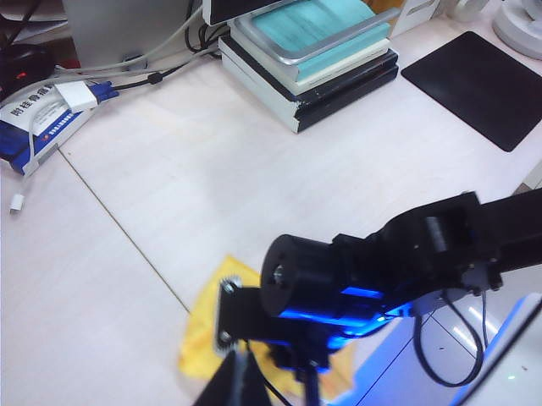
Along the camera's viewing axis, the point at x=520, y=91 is 84.1 centimetres out.
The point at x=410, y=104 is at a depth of 76.5 centimetres.
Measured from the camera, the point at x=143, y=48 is 66.5 centimetres away.
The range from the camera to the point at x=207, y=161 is 59.8 centimetres.
